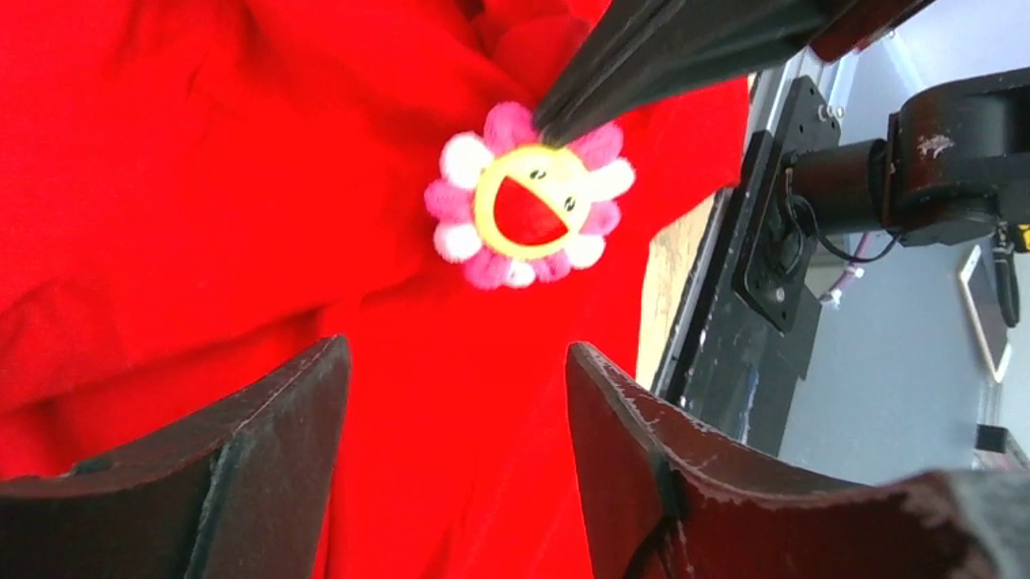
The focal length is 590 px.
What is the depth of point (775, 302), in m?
0.411
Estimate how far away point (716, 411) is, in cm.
37.2
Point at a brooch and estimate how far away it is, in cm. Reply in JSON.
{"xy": [519, 199], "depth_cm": 19.0}
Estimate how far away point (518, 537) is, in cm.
26.8
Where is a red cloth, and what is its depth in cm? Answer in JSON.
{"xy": [192, 93], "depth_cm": 19.7}
